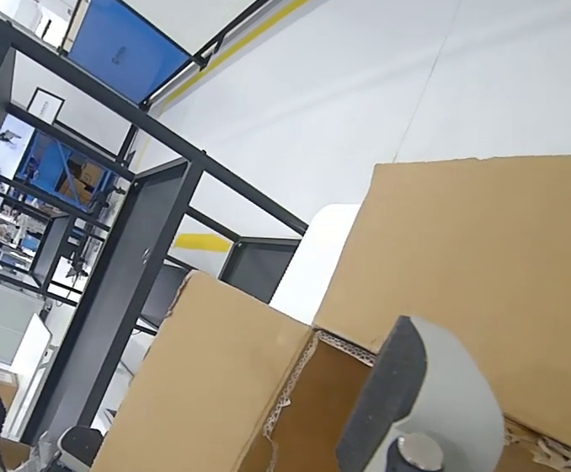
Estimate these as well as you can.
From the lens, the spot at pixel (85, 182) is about 3.11 m away.
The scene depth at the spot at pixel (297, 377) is 0.30 m.
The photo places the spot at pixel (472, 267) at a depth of 0.23 m.
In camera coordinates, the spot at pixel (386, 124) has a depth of 1.60 m.
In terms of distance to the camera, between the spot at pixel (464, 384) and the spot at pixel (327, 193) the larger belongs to the spot at pixel (327, 193).
